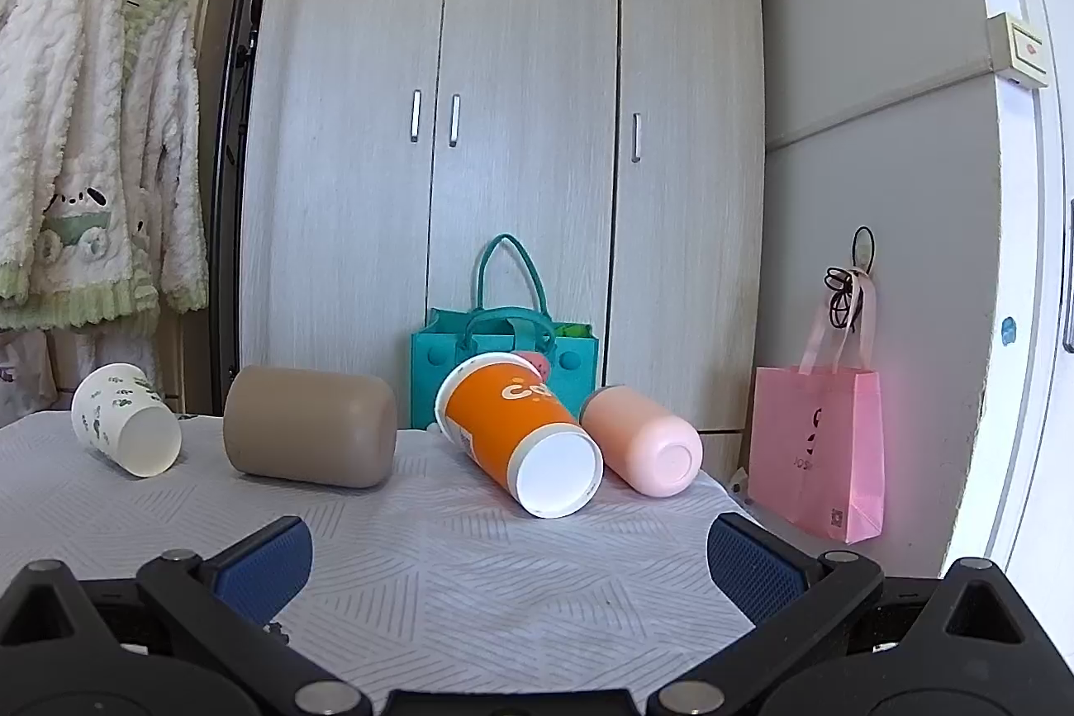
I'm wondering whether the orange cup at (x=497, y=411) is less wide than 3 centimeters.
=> No.
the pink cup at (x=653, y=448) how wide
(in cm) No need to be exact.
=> 6
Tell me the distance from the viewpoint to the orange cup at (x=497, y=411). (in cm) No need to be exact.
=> 41
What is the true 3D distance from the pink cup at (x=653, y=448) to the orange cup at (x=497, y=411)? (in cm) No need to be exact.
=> 11
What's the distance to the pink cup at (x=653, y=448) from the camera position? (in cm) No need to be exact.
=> 40
